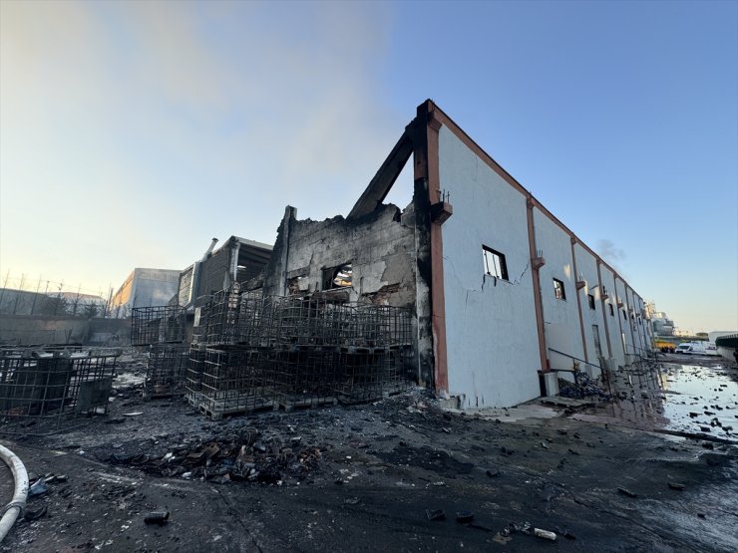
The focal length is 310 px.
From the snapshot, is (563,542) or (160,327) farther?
(160,327)

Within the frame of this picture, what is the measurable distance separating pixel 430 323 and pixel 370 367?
1887mm

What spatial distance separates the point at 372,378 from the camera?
7855mm

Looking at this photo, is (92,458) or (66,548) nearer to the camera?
(66,548)

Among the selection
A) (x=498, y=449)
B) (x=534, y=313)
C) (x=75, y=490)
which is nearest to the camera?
(x=75, y=490)

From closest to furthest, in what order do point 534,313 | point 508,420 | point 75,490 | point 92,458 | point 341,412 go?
point 75,490
point 92,458
point 341,412
point 508,420
point 534,313

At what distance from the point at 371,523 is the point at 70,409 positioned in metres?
6.05

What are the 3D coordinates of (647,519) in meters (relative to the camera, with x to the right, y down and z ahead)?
(2.70, 2.36, 3.05)

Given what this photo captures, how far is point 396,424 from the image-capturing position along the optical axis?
585 centimetres

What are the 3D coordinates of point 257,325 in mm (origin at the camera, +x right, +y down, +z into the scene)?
(-2522, 1109, 7129)

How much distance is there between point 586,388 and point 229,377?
13.2 meters

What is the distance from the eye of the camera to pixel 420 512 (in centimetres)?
289

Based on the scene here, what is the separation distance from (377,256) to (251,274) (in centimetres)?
1229

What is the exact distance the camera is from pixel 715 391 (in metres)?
12.2

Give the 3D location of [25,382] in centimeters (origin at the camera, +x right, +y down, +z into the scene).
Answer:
(-546, 168, 499)

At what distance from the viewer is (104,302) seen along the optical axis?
204 ft

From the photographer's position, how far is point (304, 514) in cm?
274

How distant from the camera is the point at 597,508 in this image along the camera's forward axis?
3232mm

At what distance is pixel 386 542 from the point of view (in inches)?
96.3

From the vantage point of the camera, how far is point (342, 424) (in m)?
5.48

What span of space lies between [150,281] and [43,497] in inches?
2056

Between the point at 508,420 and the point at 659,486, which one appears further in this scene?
the point at 508,420

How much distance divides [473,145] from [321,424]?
10.4m
